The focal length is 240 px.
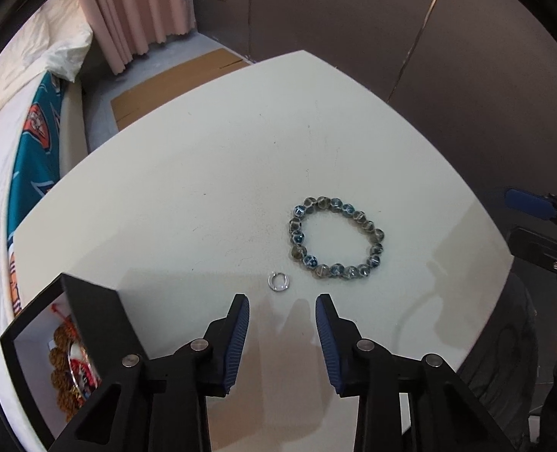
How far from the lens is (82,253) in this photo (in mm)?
142

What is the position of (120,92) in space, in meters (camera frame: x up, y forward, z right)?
(0.721, 0.882, -0.831)

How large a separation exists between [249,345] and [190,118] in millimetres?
200

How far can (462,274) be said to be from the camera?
14.9 cm

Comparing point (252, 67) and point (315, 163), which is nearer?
point (315, 163)

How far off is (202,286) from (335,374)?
0.101 m

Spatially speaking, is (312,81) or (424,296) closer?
(424,296)

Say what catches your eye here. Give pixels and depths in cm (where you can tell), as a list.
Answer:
- blue-grey beaded bracelet (336, 238)
- white tabletop (203, 188): 16.8 cm
- open black jewelry box (88, 310): 8.9 cm
- small silver ring (278, 281)

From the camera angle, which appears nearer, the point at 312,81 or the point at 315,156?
the point at 315,156

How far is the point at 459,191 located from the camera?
0.591ft

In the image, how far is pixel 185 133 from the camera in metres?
0.189

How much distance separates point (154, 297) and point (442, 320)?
8.26 inches

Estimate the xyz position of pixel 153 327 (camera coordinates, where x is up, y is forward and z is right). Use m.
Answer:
(-0.066, 0.129, -0.083)

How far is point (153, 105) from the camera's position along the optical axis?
83.1 cm

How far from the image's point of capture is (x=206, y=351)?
0.073m

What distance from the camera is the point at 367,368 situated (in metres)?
0.065

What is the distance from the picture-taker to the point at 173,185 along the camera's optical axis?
0.168 meters

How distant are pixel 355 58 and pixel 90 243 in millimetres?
750
